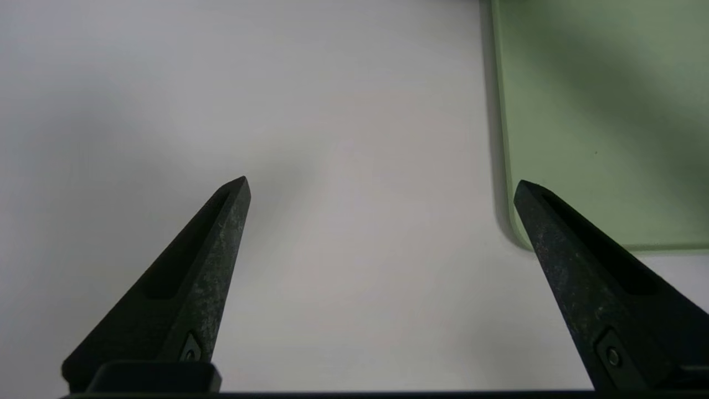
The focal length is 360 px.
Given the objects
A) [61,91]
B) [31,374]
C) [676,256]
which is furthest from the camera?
[676,256]

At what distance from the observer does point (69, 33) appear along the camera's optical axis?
268 mm

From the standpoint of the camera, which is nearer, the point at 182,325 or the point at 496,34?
the point at 182,325

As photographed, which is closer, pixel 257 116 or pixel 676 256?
pixel 257 116

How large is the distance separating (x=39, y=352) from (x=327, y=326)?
0.627 feet

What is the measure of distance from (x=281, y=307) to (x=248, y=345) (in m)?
0.03

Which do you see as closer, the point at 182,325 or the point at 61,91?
the point at 182,325

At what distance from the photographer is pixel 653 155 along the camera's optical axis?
307mm

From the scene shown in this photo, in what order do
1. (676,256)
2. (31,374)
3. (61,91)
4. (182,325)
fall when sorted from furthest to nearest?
(676,256), (61,91), (31,374), (182,325)

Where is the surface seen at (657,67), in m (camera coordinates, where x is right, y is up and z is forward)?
(0.276, 0.122, 0.321)

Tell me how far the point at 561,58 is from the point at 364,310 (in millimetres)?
275

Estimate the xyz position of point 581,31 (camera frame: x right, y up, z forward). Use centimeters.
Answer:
(20.5, 15.3, 31.8)

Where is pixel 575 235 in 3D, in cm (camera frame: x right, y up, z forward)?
(6.0, -0.9, 9.5)

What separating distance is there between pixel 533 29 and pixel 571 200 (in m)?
0.15

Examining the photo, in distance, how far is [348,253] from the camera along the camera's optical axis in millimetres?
267

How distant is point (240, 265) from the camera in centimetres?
25.7

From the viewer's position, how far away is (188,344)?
0.244 feet

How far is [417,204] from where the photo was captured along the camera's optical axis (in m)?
0.28

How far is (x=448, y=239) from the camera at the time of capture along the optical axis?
0.28 m

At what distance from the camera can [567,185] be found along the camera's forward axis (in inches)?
11.56

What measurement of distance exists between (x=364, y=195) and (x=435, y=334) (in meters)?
0.12

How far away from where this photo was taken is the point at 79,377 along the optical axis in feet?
0.20

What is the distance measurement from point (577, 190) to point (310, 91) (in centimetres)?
23.4
